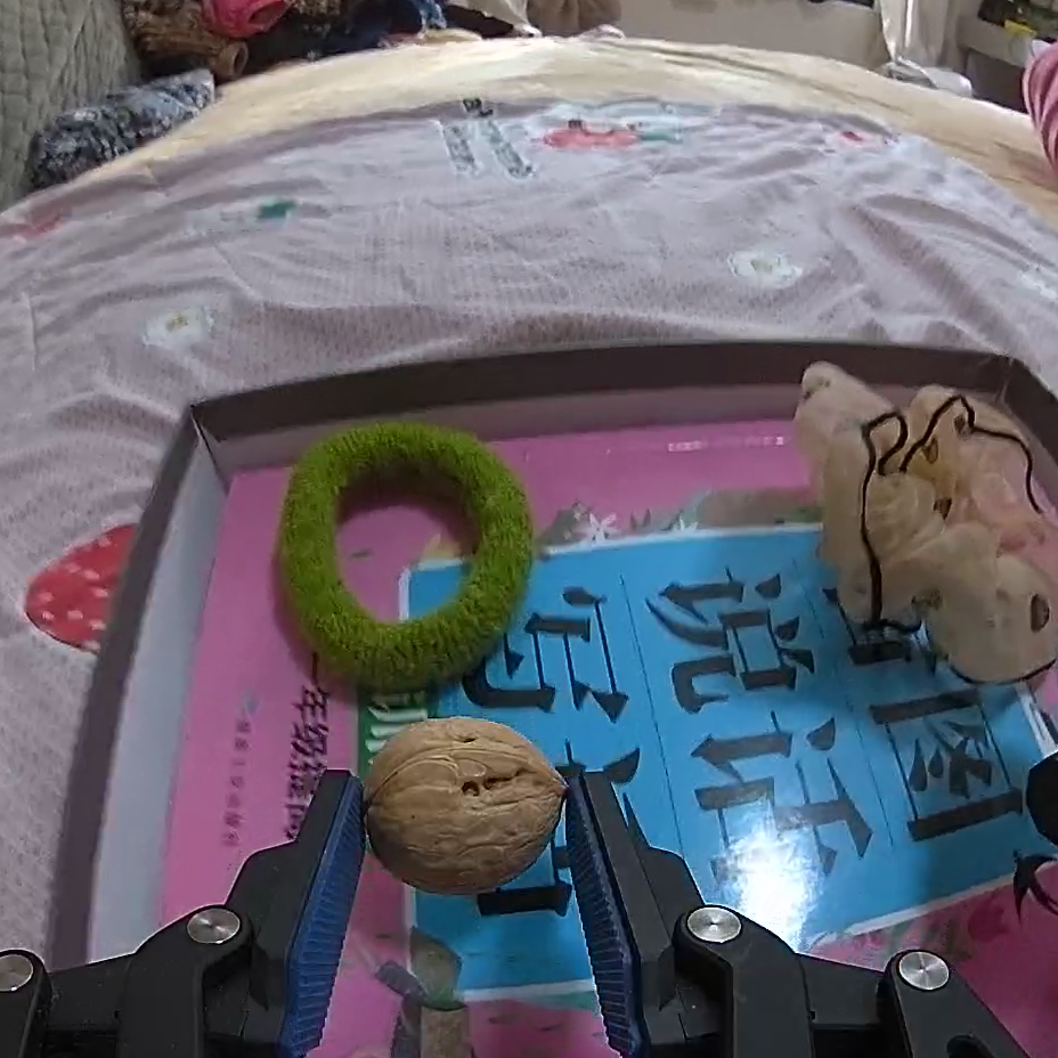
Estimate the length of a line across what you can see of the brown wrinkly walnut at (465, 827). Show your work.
Real size ≈ 3.1 cm
Opposite edges: (465, 717), (465, 895)
Size in the image = 895 - 717 = 178 px
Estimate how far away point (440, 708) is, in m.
0.170
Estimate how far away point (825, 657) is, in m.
0.167
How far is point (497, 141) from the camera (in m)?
0.440
